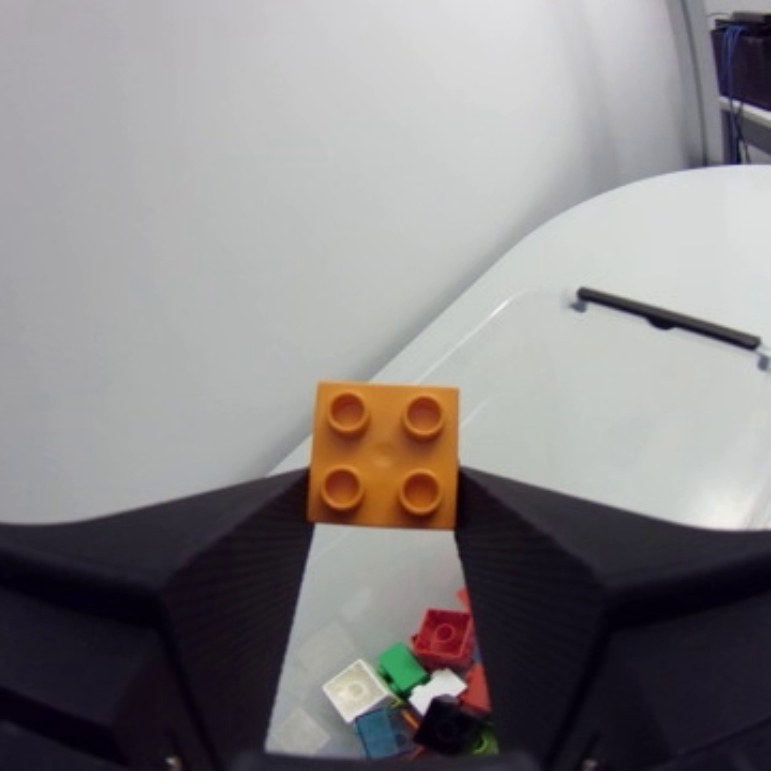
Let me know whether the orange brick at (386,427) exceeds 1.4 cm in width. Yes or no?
yes
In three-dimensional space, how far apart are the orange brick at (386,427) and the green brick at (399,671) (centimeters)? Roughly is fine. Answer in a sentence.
It comes to 24 cm.
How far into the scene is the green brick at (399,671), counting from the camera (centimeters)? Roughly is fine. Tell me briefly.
Estimated at 25 cm.
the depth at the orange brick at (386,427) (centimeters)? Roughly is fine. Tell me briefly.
About 10 cm from the camera.
